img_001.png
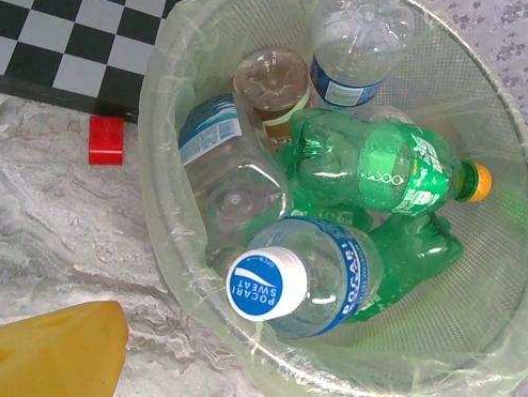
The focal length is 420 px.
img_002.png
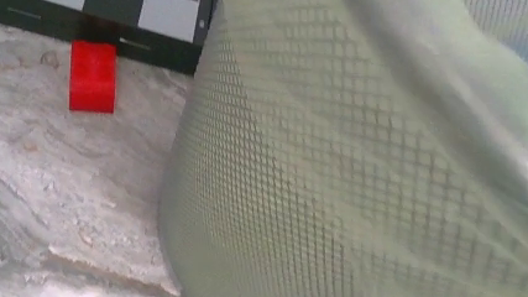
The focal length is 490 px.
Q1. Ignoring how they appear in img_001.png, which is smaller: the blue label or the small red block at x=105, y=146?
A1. blue label

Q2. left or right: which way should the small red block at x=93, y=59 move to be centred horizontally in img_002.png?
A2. right

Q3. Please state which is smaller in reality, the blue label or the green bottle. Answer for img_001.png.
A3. blue label

